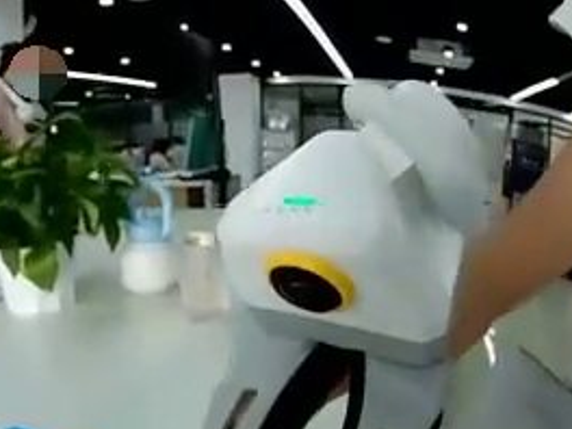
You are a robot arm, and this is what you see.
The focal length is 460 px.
Given 300 millimetres, is the spot at pixel (16, 239) nearer the camera than that? Write 1 for yes and 0 for no.

0

I need to know which is nearer the camera, the spot at pixel (345, 159) or the spot at pixel (120, 310).

The spot at pixel (345, 159).

Could you check which is nearer to the camera, the spot at pixel (137, 267) or the spot at pixel (11, 349)?

The spot at pixel (11, 349).

which one is more distant the spot at pixel (111, 204) or the spot at pixel (215, 373)

The spot at pixel (111, 204).

The spot at pixel (345, 159) to the spot at pixel (120, 310), how far? Roughly is fine.

~692 millimetres.

Tell me the distance between the spot at pixel (111, 204) and the spot at pixel (137, 267). Roughly is fine.

~143 millimetres.

